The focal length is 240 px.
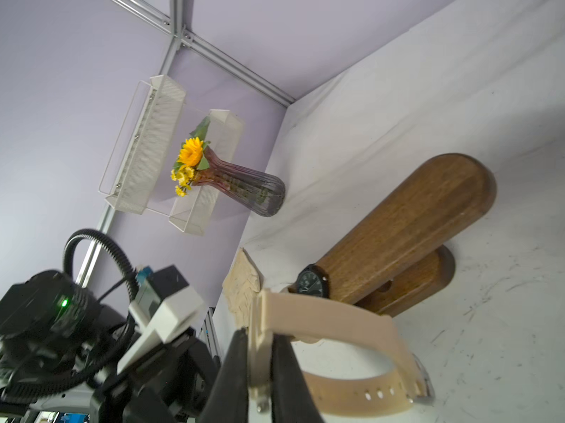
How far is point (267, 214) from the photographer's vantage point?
23.91 inches

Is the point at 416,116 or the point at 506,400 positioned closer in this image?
the point at 506,400

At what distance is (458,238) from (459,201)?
0.088 m

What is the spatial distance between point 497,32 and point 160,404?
1.536 feet

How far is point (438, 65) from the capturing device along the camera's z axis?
0.329 metres

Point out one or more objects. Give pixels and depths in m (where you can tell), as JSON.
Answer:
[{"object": "wooden stand", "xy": [411, 222], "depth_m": 0.195}, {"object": "black watch", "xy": [312, 284], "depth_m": 0.255}, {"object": "beige watch", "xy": [339, 335]}]

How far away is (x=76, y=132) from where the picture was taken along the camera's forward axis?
57.6 cm

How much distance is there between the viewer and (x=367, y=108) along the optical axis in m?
0.427

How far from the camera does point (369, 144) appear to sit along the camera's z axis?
39.2cm

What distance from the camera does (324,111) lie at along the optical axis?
56.0cm

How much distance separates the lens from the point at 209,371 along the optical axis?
0.732ft

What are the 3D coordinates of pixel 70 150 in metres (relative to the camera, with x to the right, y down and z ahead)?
(-0.571, -0.152, 0.576)

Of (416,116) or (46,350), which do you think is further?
(416,116)

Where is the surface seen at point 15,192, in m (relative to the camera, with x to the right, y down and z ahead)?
(-0.690, -0.045, 0.540)

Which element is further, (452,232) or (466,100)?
(466,100)

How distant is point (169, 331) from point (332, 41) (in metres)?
0.578

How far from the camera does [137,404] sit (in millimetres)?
176

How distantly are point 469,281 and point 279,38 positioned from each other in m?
0.586
